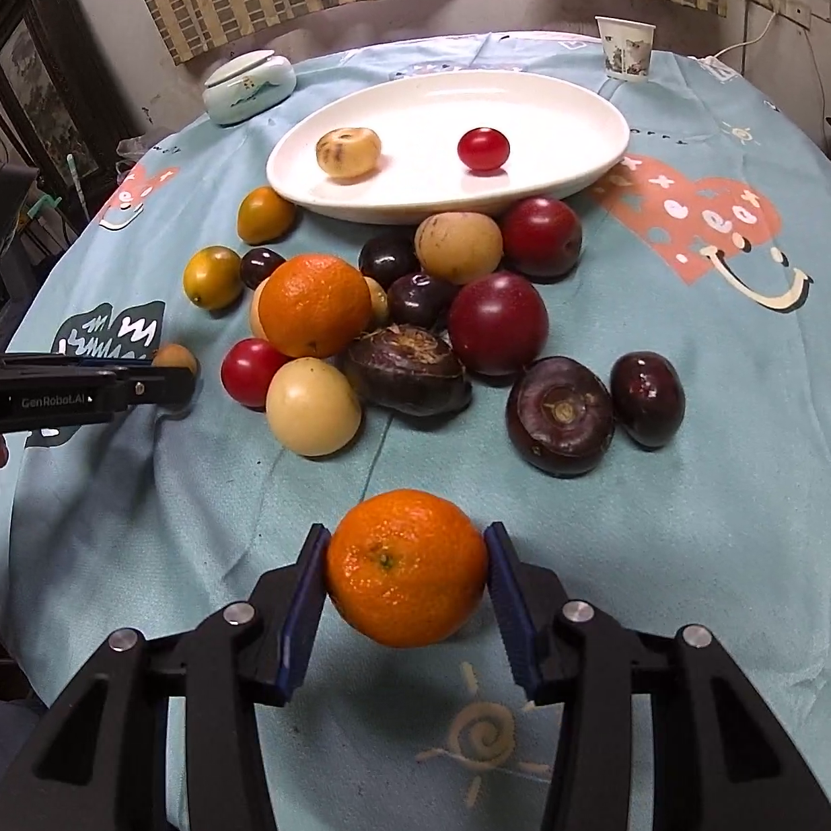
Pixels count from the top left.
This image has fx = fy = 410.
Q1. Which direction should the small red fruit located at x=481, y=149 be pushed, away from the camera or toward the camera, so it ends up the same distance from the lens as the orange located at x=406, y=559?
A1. toward the camera

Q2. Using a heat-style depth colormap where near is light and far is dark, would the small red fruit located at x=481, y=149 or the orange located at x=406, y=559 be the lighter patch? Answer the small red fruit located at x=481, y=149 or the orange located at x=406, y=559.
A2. the orange

